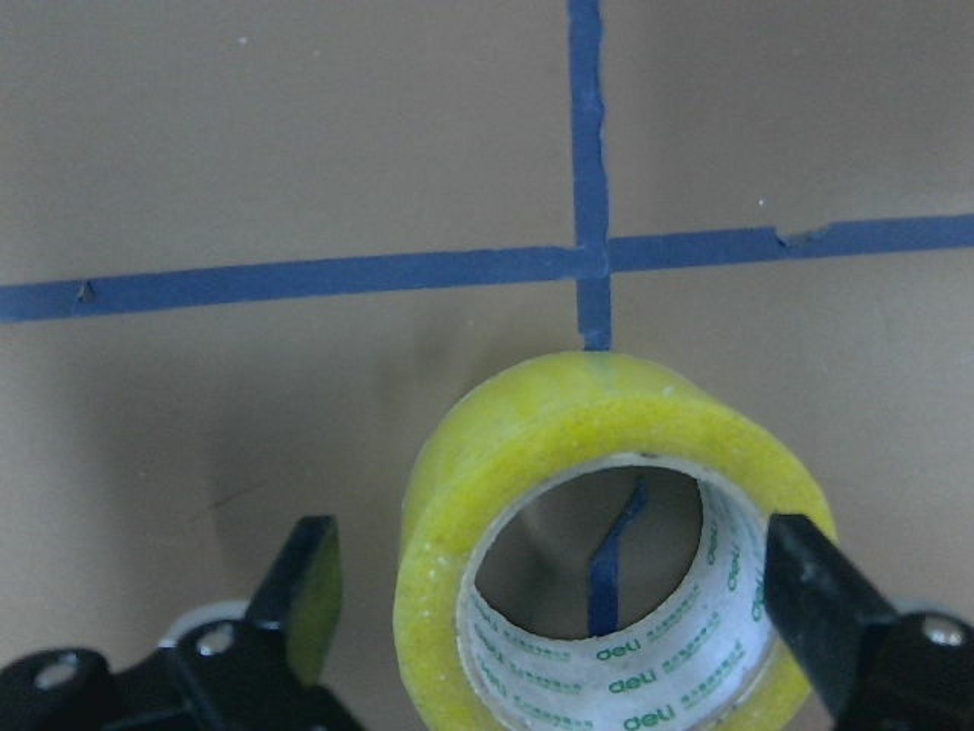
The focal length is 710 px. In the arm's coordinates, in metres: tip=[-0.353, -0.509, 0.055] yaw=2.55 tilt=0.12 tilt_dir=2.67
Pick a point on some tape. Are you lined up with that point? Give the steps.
Tape: pixel (559, 418)
Going straight down, the gripper lands at: (520, 459)
Error right in the image ≈ 0.004 m
Error up in the image ≈ 0.025 m
Image right, in the arm's axes = (cos(yaw), sin(yaw)) = (cos(2.55), sin(2.55)) = (-0.830, 0.558)
Image up, in the arm's axes = (-sin(yaw), cos(yaw)) = (-0.558, -0.830)
Move = error right × image right + error up × image up = 0.004 × (-0.830, 0.558) + 0.025 × (-0.558, -0.830) = (-0.017, -0.019) m
New position = tip + move = (-0.353, -0.509) + (-0.017, -0.019) = (-0.370, -0.528) m
Distance to move = √((-0.017)² + (-0.019)²) = 0.025 m
Lined up (within 0.02 m)? 0.025 ≥ 0.02, so no
